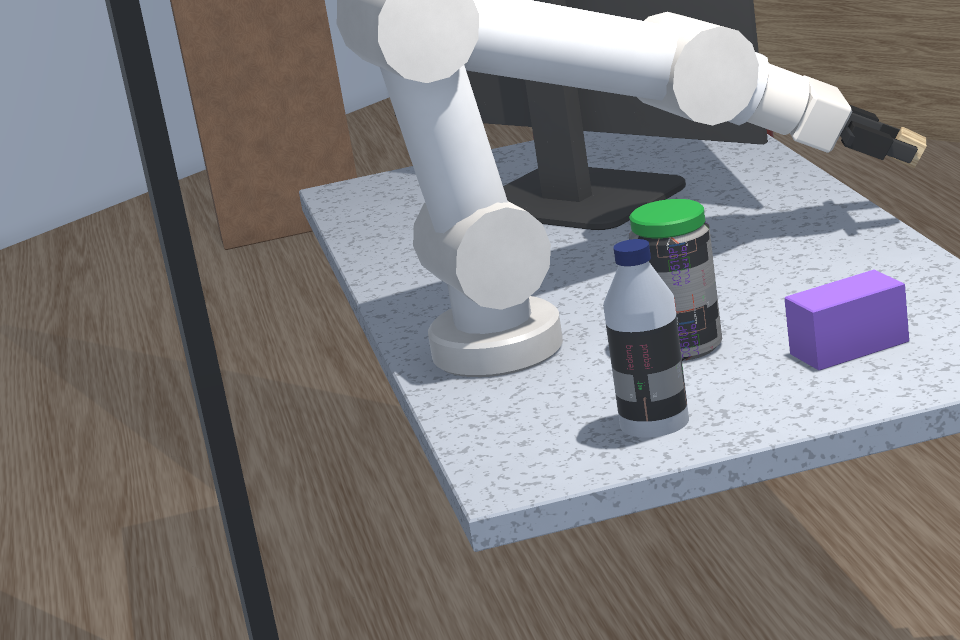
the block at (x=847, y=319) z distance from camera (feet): 5.6
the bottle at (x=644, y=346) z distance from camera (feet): 5.3
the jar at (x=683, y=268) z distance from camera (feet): 5.7
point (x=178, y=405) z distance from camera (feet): 12.9
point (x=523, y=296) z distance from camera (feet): 5.9
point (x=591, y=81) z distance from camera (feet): 6.1
